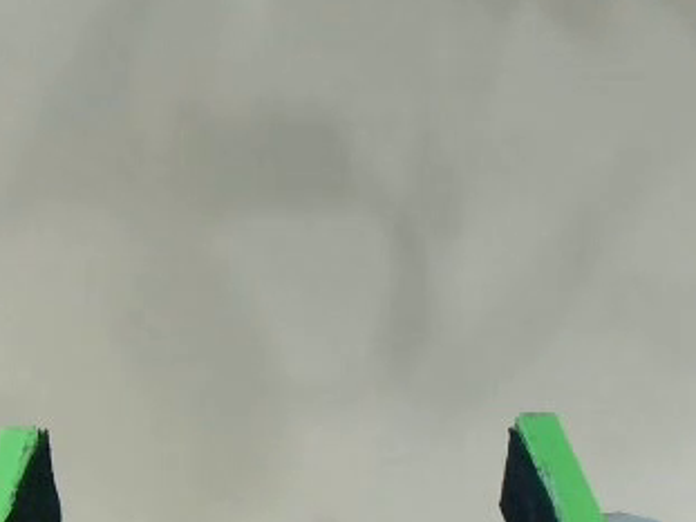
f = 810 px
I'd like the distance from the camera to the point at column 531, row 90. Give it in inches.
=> Its depth is about 11.1 in.
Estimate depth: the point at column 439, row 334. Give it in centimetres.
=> I'd say 28.7 cm.
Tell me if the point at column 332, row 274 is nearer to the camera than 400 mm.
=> Yes.
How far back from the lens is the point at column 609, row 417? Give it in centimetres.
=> I'd say 30.2 cm.
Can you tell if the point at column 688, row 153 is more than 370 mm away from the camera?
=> No.
